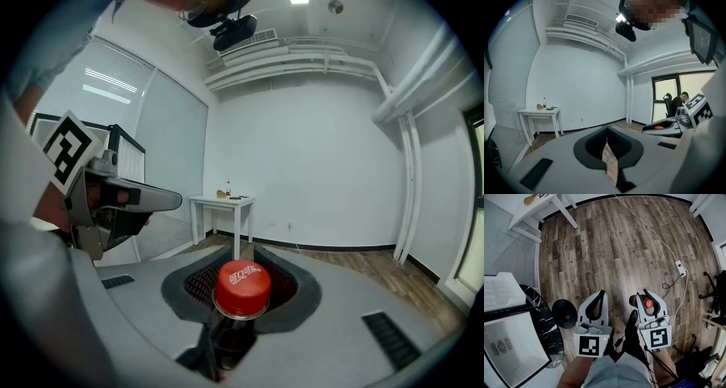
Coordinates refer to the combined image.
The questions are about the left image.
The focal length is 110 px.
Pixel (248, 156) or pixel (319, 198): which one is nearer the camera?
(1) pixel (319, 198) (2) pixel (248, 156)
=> (1)
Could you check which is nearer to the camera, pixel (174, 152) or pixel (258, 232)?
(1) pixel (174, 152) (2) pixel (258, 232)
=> (1)
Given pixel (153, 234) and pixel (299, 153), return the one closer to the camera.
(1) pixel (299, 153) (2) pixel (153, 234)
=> (2)
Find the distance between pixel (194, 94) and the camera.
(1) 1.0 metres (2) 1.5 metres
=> (2)
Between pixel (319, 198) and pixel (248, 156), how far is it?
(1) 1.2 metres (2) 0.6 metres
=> (1)
